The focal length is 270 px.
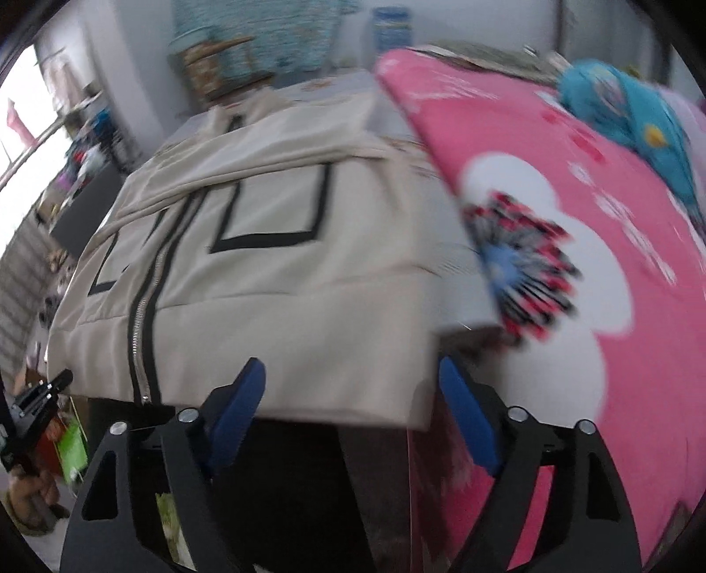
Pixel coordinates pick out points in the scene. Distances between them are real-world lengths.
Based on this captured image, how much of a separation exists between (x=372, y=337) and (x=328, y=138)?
0.838 ft

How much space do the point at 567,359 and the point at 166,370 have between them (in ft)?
0.962

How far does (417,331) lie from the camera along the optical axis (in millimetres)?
159

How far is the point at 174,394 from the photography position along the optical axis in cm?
18.0

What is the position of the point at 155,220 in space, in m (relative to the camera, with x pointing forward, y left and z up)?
(0.297, 0.269, 0.099)

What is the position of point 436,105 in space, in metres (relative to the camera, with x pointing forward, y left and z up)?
(0.325, -0.131, 0.282)

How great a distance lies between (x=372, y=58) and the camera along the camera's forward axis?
145.0 cm

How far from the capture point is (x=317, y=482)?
8.19 inches

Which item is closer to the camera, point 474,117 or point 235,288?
point 235,288

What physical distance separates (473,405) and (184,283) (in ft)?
0.766

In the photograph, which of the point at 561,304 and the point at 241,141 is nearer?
the point at 561,304

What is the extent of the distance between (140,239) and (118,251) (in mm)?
47

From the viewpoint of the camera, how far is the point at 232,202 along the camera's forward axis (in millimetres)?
277

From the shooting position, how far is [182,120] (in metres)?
1.429

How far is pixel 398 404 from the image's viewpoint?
0.142 meters

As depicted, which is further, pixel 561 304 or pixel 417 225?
pixel 417 225

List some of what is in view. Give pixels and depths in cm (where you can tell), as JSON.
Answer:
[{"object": "blue cloth", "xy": [626, 115]}, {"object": "pink flowered blanket", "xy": [576, 260], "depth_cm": 14.4}, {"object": "jacket", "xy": [274, 282], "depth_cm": 20.2}]

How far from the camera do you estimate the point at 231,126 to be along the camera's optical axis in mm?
415
